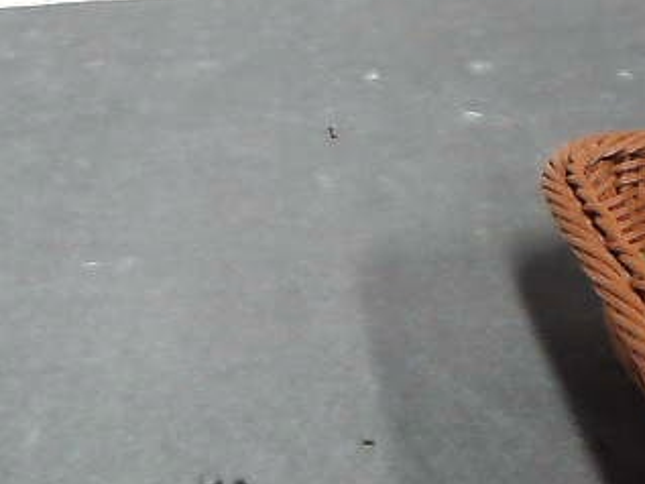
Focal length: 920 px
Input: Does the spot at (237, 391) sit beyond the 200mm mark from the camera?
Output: yep
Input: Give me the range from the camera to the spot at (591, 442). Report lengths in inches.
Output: 11.9in or so.
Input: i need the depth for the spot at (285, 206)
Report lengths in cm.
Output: Its depth is about 44.6cm.
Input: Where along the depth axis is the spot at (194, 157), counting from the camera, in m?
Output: About 0.493m from the camera.
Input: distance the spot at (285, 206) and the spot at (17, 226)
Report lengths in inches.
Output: 5.1in
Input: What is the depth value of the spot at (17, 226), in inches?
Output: The depth is 17.1in.
